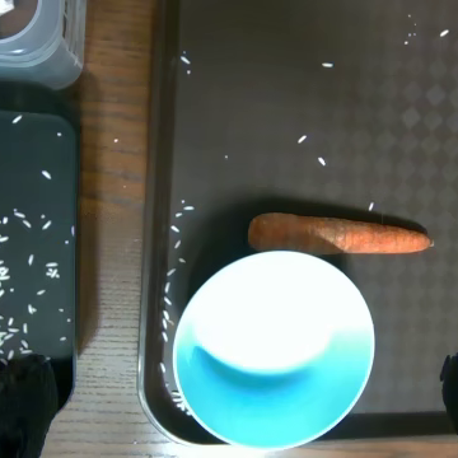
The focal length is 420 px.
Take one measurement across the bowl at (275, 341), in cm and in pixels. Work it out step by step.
Physical size ≈ 11.9 cm
Edge pixels: (173, 351), (373, 351)
Size in the image = 373 - 173 = 200 px
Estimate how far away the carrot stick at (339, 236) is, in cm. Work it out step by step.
Physical size ≈ 2.3 cm
Edge pixels: (339, 252), (341, 219)
Size in the image = sqrt((341 - 339)^2 + (252 - 219)^2) = 33 px
Distance = focal length * physical size / size in the image = 420 * 2.3 / 33 = 29.3 cm
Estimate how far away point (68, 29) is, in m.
0.22
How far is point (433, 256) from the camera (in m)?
0.30
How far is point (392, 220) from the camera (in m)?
0.29
